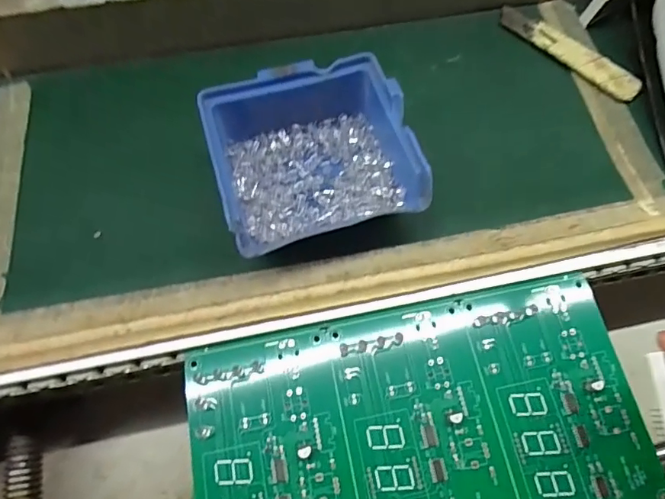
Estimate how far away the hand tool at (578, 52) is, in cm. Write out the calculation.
Edges: (502, 7), (637, 95)
Physical size across the view ≈ 11.1 cm
Size in pixels = √((637 - 502)² + (95 - 7)²) = 161 px
Focal length ≈ 480 px
Depth = focal length × physical size / size in pixels = 480 × 11.1 / 161 = 33.1 cm
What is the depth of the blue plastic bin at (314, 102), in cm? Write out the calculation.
Edges: (219, 194), (417, 139)
Physical size across the view ≈ 11.4 cm
Size in pixels = √((417 - 219)² + (194 - 139)²) = 205 px
Depth = focal length × physical size / size in pixels = 480 × 11.4 / 205 = 26.7 cm
